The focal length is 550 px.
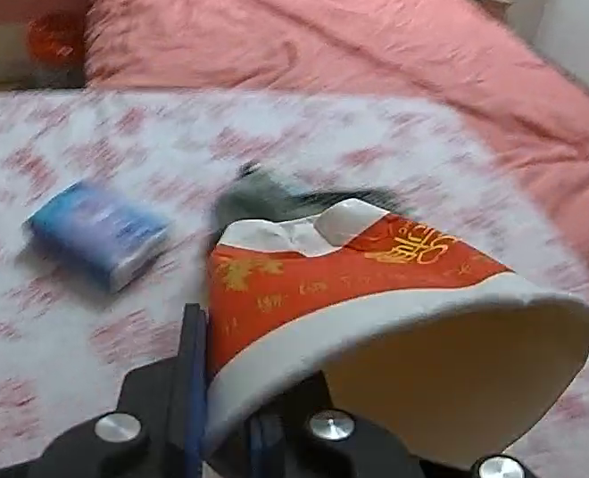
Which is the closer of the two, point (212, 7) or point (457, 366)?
point (457, 366)

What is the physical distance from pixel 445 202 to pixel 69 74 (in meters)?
1.65

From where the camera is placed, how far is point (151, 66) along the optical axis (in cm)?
113.2

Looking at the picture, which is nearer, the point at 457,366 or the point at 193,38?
the point at 457,366

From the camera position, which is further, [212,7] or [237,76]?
[212,7]

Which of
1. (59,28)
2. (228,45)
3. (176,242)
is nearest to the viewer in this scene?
(176,242)

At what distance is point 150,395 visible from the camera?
0.09 m

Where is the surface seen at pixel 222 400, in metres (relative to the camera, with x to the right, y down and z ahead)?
(-0.012, 0.028, 0.090)

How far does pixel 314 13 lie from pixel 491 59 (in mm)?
560

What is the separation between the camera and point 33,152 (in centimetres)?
38.4

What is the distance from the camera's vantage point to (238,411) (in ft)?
0.29

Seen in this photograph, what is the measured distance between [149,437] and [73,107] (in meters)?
0.43

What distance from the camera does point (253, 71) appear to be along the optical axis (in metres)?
1.16

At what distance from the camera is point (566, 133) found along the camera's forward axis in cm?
122.9

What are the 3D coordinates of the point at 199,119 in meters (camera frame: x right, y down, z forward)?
(-0.082, -0.104, 0.462)

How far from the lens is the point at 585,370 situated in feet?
1.04

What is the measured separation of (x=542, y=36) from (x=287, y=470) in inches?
139.62

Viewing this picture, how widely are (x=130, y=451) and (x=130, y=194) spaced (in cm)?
31.5

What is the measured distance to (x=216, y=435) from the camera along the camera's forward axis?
8.7cm

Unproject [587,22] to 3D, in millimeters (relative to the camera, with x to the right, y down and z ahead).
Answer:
(1733, -1182, 2666)

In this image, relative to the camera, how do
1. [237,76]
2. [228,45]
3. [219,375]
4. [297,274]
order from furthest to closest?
[228,45]
[237,76]
[297,274]
[219,375]

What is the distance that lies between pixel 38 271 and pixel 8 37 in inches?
74.75

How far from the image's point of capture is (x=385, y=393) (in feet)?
0.47
